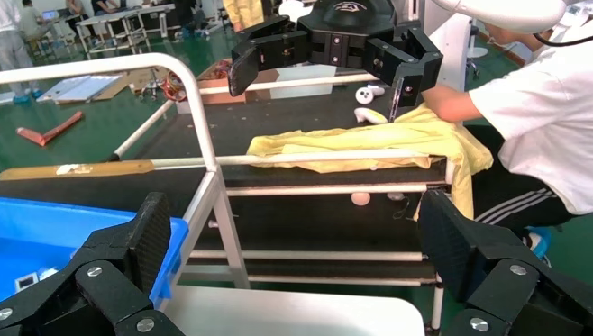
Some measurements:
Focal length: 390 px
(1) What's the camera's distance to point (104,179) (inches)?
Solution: It's 30.8 in away.
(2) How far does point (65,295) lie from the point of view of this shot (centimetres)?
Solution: Roughly 10.0 cm from the viewpoint.
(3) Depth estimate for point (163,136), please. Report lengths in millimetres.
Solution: The camera is 1490 mm from point (163,136).
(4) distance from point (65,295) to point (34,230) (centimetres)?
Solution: Around 59.3 cm.
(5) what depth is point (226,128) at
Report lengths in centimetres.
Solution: That's 151.4 cm.
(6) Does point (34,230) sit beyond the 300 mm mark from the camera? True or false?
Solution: true
